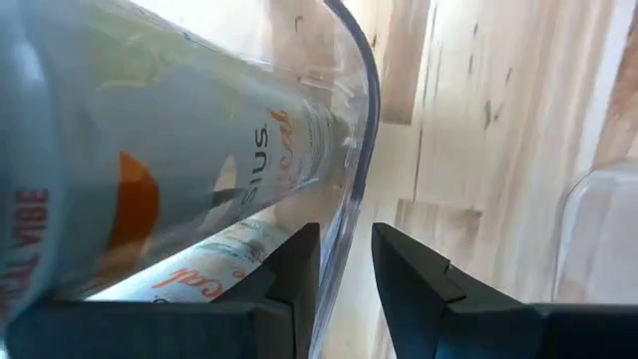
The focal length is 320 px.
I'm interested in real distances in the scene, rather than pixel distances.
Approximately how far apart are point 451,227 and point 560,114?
0.076 m

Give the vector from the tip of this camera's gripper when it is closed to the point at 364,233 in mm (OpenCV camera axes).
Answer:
(15, 10, 77)

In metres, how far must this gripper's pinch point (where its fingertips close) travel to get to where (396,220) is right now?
0.078

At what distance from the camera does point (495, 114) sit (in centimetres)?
16.2

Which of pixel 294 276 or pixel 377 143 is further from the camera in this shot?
pixel 377 143

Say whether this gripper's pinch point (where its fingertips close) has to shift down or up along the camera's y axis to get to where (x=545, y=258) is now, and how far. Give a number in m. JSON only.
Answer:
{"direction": "down", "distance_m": 0.021}

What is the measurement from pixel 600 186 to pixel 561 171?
0.75 inches

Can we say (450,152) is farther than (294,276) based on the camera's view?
Yes

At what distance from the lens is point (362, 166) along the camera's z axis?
0.181m

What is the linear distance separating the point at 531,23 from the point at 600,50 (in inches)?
1.29

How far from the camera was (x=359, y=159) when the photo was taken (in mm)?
182

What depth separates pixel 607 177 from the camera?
6.12 inches

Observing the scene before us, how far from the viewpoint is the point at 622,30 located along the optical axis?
145mm

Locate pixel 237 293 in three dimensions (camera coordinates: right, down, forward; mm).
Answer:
(-16, 21, 61)

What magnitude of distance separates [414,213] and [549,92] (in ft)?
0.290

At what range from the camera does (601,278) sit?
0.534ft

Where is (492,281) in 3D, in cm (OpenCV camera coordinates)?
(9.4, 5.4, 17.5)

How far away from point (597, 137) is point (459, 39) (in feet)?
0.267

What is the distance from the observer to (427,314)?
66 millimetres

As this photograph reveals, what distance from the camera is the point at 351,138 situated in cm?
18.1

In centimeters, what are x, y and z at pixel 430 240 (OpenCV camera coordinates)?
(6.0, 3.2, 17.9)

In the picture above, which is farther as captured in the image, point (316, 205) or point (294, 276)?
point (316, 205)

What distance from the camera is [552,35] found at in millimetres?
151

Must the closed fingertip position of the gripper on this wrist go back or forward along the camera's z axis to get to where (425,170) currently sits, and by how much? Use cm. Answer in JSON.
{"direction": "forward", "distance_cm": 6.4}

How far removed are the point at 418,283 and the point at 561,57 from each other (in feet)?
0.486
